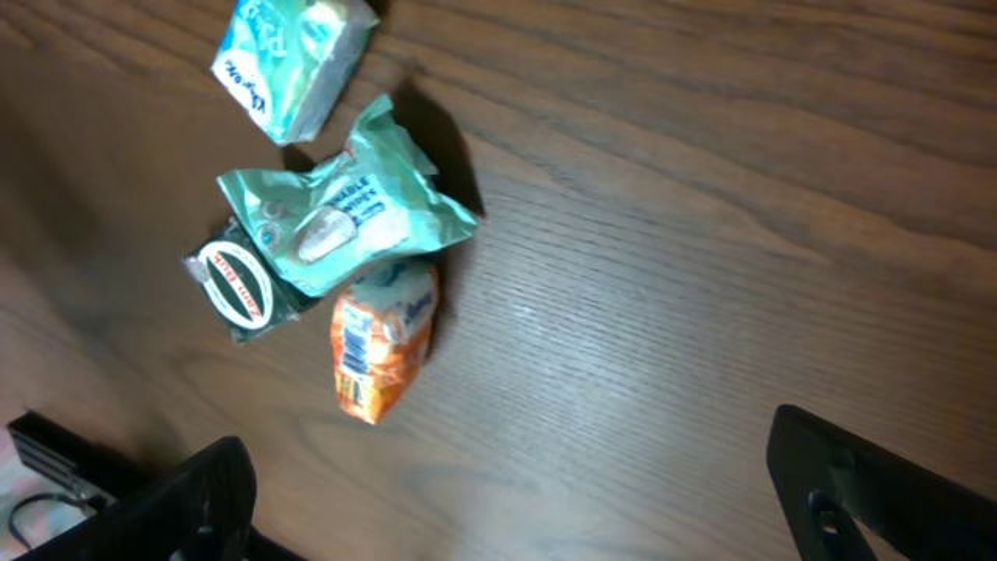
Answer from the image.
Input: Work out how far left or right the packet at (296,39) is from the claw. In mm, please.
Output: left: 81
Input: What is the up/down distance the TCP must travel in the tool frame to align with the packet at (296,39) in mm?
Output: up: 75
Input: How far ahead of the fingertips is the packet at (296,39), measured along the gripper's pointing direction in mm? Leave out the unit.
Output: 153
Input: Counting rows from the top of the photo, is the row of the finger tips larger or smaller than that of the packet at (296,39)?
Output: larger
